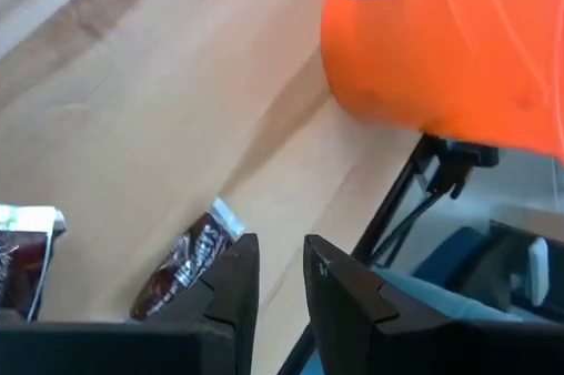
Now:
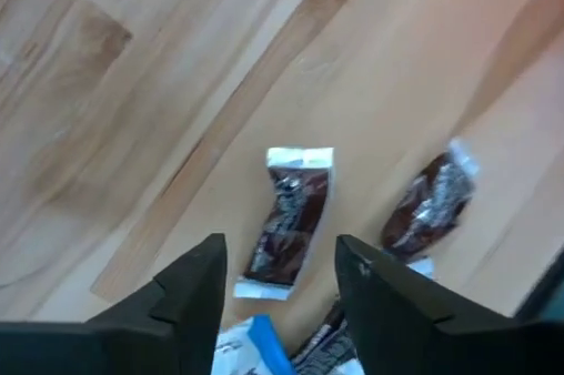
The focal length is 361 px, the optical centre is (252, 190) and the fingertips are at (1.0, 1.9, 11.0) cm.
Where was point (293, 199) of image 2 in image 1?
out of view
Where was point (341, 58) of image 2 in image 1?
[92, 101]
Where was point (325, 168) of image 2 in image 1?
[44, 231]
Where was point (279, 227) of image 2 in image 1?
out of view
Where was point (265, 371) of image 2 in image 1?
out of view
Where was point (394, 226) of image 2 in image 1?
[151, 291]
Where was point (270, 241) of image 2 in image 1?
out of view
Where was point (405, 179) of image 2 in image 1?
[165, 241]
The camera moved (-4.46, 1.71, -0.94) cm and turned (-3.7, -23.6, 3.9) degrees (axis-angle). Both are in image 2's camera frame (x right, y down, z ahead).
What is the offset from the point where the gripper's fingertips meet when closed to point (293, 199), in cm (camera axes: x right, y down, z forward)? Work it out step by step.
Same point in image 1: out of view, so can't triangulate
Depth ~ 14.9 cm
Right of the camera = (x - centre x) * depth / focal length = (293 - 252) * 14.9 / 361 = 1.7 cm
Down from the camera = (y - centre y) * depth / focal length = (199 - 190) * 14.9 / 361 = 0.4 cm
Offset = (right, down, depth) - fingertips = (1.7, 0.4, 14.9) - (1.0, 1.9, 11.0) = (0.7, -1.5, 3.9) cm
Is that point where the fingertips would close? no
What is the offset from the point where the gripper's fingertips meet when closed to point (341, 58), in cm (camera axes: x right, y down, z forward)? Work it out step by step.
Same point in image 1: (92, 101)
Lens distortion: small
Without the rotation = (92, 101) rotated by (3.7, 23.6, -3.9) degrees = (243, 90)
Disparity in x = 243 - 341 = -98 px
Pixels from centre = 243 - 252 = -9 px
Depth = (focal length * move right - pixels from centre * move ahead) / disparity = (361 * (-4.46) - (-9) * (-0.94)) / (-98) = (-1610.06 - 8.46) / (-98) = -1618.52 / (-98) = 16.5 cm
Right of the camera = (x - centre x) * depth / focal length = (341 - 252) * 16.5 / 361 = 4.1 cm
Down from the camera = (y - centre y) * depth / focal length = (58 - 190) * 16.5 / 361 = -6.0 cm
Offset = (right, down, depth) - fingertips = (4.1, -6.0, 16.5) - (1.0, 1.9, 11.0) = (3.1, -7.9, 5.5) cm
Is that point where the fingertips would close? no
